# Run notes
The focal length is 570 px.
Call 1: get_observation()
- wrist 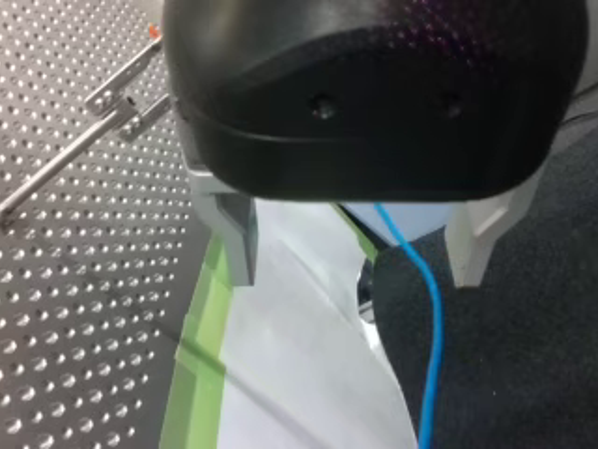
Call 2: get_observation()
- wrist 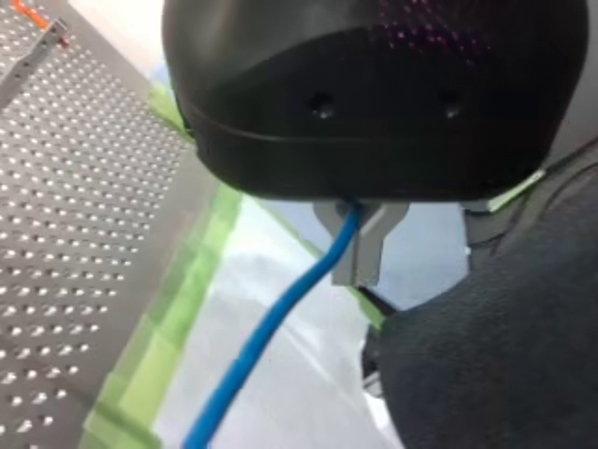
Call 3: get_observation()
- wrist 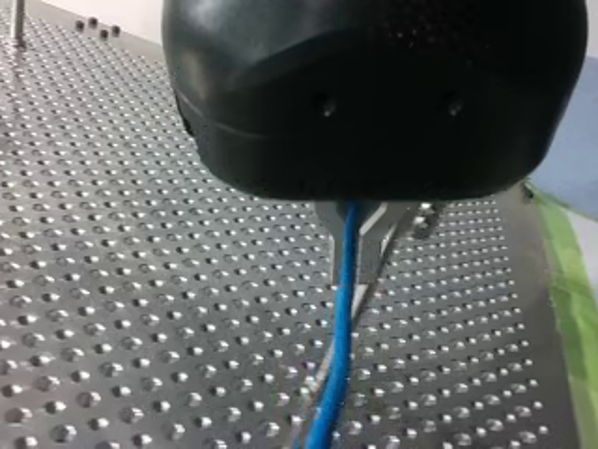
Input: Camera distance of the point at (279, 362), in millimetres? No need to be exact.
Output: 307
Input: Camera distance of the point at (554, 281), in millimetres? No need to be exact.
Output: 488
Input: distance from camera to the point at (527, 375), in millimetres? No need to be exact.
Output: 363
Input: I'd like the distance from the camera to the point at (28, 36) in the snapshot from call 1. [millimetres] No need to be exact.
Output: 475
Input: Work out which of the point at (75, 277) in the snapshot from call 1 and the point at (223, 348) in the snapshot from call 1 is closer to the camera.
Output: point at (75, 277) in the snapshot from call 1
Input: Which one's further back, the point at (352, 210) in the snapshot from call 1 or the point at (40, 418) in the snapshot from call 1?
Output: point at (352, 210) in the snapshot from call 1
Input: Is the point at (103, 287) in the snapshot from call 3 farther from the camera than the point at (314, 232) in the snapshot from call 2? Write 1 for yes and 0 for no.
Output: 0
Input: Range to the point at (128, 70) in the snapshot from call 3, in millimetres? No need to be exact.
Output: 609
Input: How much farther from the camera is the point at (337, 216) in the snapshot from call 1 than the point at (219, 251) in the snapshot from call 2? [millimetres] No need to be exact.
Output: 311
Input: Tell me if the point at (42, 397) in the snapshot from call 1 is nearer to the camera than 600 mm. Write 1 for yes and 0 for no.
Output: 1
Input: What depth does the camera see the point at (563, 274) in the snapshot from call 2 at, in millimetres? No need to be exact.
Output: 651
